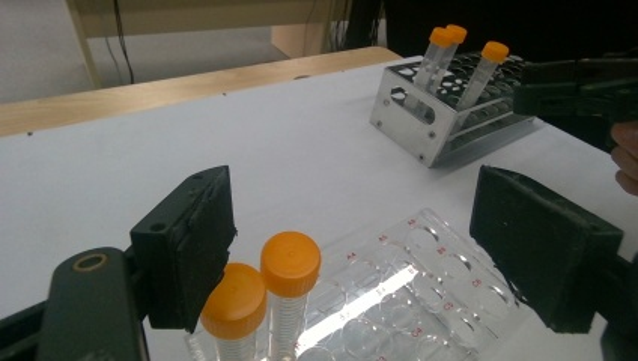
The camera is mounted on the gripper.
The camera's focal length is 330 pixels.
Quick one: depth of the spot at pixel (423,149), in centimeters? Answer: 35.9 cm.
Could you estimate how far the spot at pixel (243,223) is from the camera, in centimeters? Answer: 27.0 cm.
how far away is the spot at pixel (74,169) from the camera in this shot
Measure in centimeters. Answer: 28.6 cm.
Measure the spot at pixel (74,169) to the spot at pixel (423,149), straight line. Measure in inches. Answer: 13.4 in.
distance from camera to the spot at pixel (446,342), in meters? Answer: 0.151 m.
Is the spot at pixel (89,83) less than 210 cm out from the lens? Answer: Yes.
